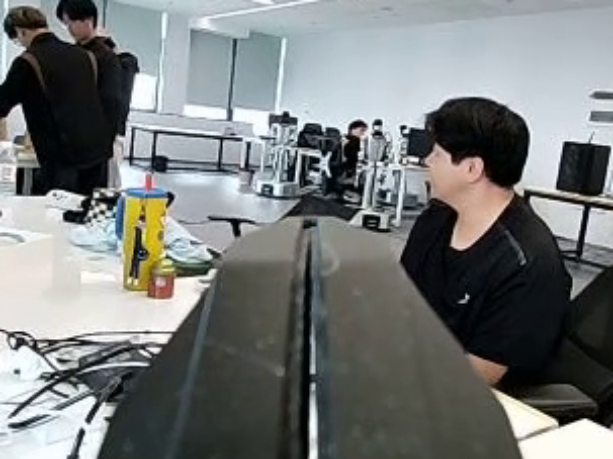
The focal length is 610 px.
Query: How far away from the viewer does point column 500, row 249 sit? (in cm)
Result: 123.5cm
Query: Between point column 255, row 455 and point column 85, row 439, what's closest to the camera?
Result: point column 255, row 455
Query: Measure how far point column 96, row 336 and point column 85, row 439 are from each other. (in cm)
Result: 31.7cm
Query: Tell me which of point column 243, row 401 and point column 96, row 336 sits nearer to the lens.
Result: point column 243, row 401
